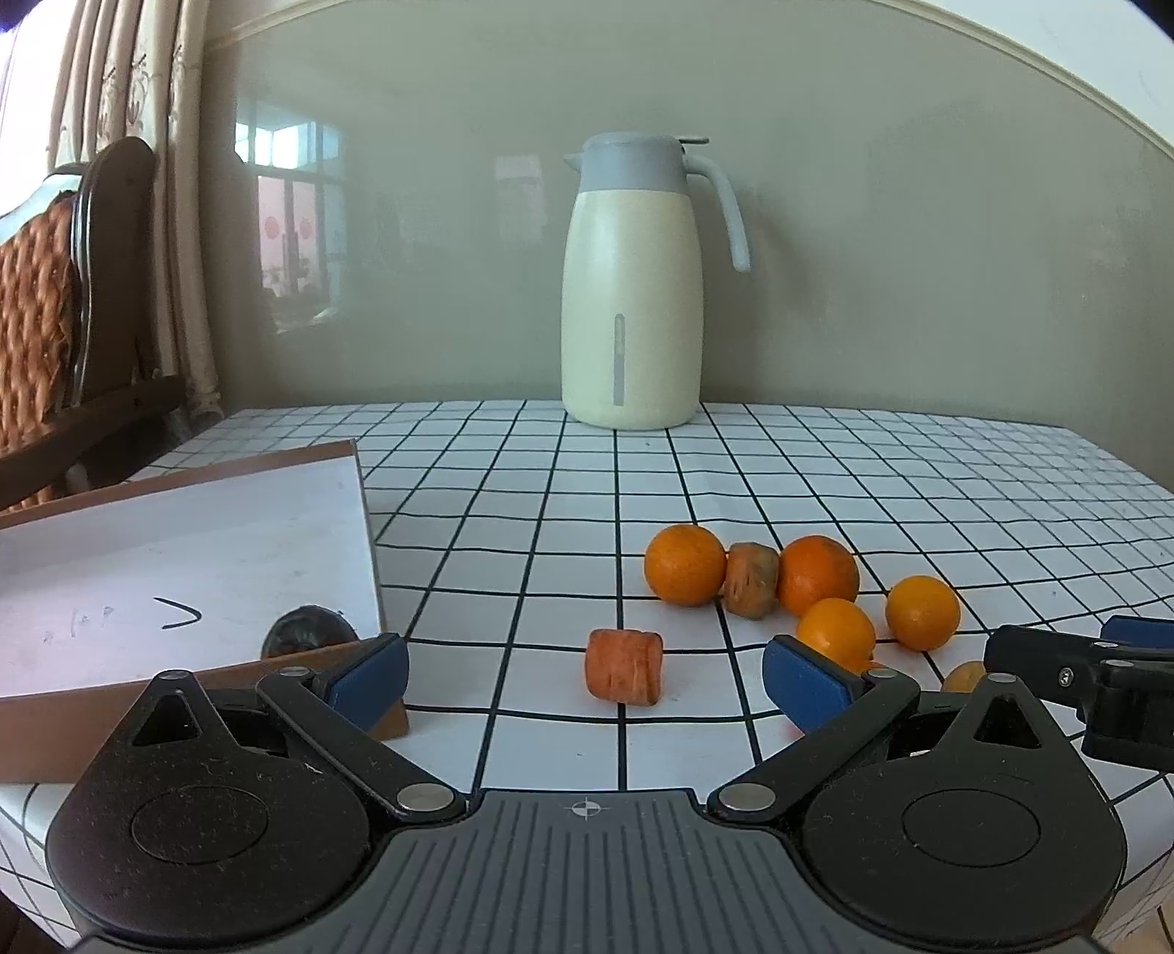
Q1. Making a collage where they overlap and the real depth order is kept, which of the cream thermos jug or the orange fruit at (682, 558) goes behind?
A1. the cream thermos jug

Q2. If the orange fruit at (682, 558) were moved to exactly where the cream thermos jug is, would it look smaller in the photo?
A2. yes

